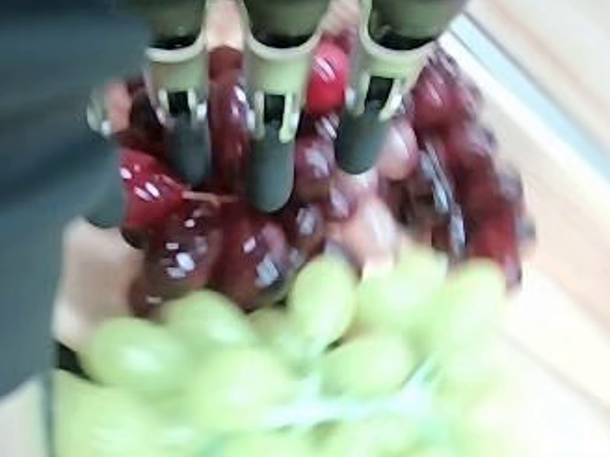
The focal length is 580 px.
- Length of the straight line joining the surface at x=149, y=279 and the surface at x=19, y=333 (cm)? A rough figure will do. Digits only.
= 12
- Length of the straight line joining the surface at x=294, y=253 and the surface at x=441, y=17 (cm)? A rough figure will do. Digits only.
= 9
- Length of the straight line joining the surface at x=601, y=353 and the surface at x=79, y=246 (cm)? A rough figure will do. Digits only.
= 30
